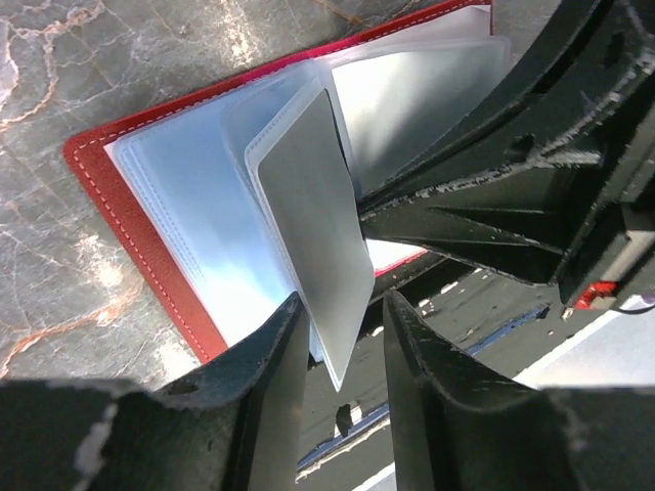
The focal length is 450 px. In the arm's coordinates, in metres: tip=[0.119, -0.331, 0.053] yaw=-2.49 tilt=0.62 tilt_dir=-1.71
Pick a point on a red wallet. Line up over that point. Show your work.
Red wallet: at (90, 163)
Going straight down, the gripper lands at: (342, 298)
Gap right in the image: about -0.067 m
Gap up in the image: about 0.046 m
Image right, in the arm's axes = (cos(yaw), sin(yaw)) = (cos(-2.49), sin(-2.49)) = (-0.795, -0.606)
Image up, in the arm's axes = (-sin(yaw), cos(yaw)) = (0.606, -0.795)
Move = gap right * image right + gap up * image up = -0.067 * (-0.795, -0.606) + 0.046 * (0.606, -0.795) = (0.081, 0.004) m
Goal = tip + move = (0.119, -0.331) + (0.081, 0.004) = (0.200, -0.327) m
Distance to move = sqrt(0.081^2 + 0.004^2) = 0.081 m
Lined up before the move (within 0.02 m)? 0.081 >= 0.02, so no
